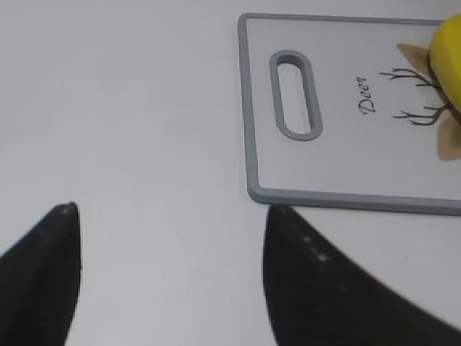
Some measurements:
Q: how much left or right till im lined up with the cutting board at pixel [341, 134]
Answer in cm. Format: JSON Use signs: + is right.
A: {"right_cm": 15.1}
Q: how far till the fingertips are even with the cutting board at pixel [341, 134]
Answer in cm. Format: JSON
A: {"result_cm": 27.9}
